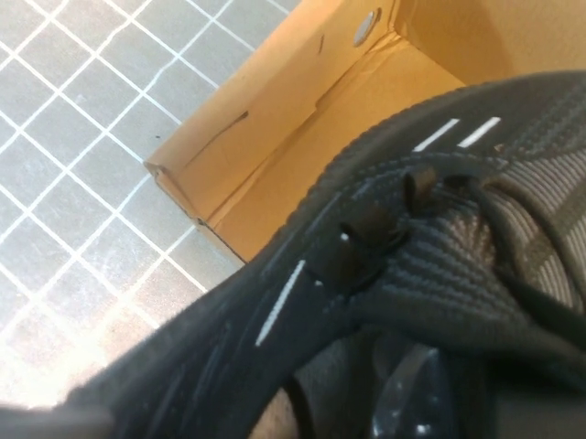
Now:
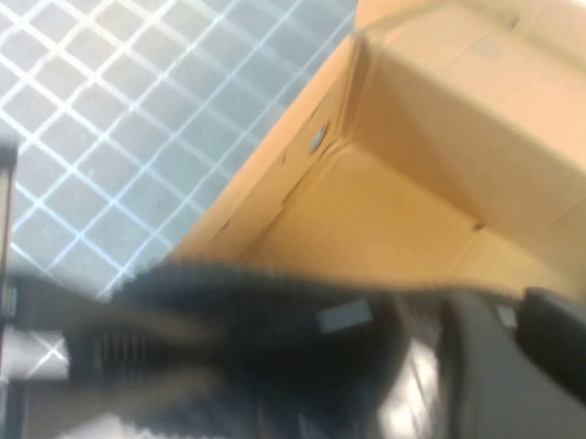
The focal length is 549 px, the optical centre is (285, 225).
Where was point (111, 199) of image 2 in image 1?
[103, 129]
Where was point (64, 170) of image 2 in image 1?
[50, 93]
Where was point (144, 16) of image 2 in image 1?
out of view
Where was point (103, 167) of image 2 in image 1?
[95, 91]
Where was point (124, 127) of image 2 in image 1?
[119, 43]
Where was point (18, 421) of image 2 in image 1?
out of view
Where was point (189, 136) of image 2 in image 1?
[195, 57]
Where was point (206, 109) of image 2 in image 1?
[215, 23]
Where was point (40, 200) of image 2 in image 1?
[22, 128]
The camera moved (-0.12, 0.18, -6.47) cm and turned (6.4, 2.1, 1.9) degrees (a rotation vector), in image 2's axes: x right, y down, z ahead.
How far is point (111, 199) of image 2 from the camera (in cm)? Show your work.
Same point in image 1: (103, 129)
Lens distortion: small
With the camera's turn undone = (103, 129) rotated by (-6.4, -2.1, -1.9) degrees = (81, 197)
Shift in x = 81 − 111 = -30 px
Pixels from centre = 81 − 285 = -204 px
Depth = (focal length × move right − pixels from centre × move ahead) / shift = (549 × (-0.12) − (-204) × (-6.47)) / (-30) = (-65.88 − 1319.88) / (-30) = -1385.76 / (-30) = 46.2 cm
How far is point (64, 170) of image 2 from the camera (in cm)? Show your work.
Same point in image 1: (50, 93)
Lens distortion: small
With the camera's turn undone = (50, 93) rotated by (-6.4, -2.1, -1.9) degrees = (27, 163)
Shift in x = 27 − 64 = -37 px
Pixels from centre = 27 − 285 = -258 px
Depth = (focal length × move right − pixels from centre × move ahead) / shift = (549 × (-0.12) − (-258) × (-6.47)) / (-37) = (-65.88 − 1669.26) / (-37) = -1735.14 / (-37) = 46.9 cm
